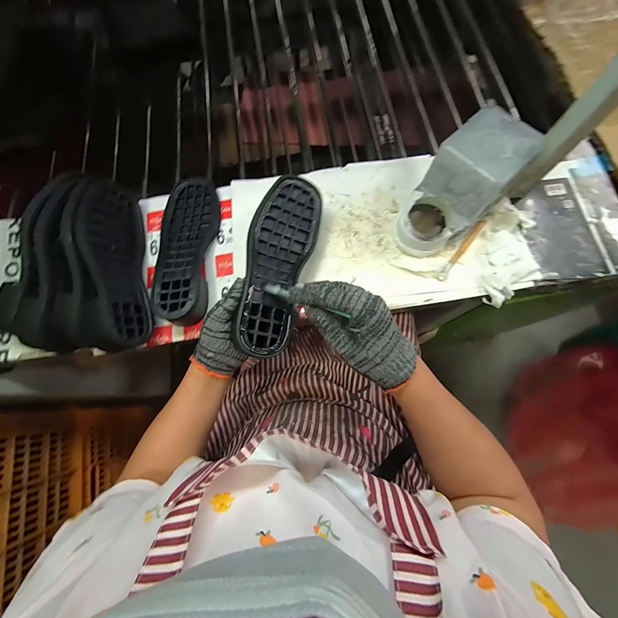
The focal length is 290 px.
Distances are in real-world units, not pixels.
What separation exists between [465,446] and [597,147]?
0.589 meters

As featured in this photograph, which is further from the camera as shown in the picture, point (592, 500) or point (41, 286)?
point (592, 500)

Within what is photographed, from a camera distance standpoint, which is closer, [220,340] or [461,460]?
[461,460]

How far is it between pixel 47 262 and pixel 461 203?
0.584 meters

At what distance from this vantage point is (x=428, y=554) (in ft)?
0.646

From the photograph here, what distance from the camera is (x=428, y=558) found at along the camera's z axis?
195 mm

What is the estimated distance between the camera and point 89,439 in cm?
81.4

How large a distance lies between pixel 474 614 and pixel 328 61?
1322 mm

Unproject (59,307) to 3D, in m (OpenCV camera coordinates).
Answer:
(-0.336, -0.002, 0.388)

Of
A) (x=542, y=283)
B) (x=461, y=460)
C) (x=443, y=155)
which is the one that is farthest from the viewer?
(x=542, y=283)

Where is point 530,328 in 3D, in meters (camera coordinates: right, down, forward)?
(1.032, 0.091, 1.344)

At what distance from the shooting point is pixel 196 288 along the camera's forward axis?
41.4 cm

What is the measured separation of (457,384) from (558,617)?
1152 mm

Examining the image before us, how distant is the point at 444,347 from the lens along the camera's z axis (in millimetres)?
1269

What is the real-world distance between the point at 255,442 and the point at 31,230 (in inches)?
16.87

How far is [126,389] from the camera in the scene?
2.649 feet

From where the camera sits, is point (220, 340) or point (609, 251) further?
point (609, 251)

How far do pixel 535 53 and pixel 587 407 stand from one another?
0.838 m

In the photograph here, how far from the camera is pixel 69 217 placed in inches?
15.85

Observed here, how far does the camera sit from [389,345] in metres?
0.269

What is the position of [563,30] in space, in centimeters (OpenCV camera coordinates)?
(52.5, -57.4, 59.4)

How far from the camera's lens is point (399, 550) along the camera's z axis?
198mm

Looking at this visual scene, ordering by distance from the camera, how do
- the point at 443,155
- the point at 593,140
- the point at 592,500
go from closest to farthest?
1. the point at 443,155
2. the point at 593,140
3. the point at 592,500
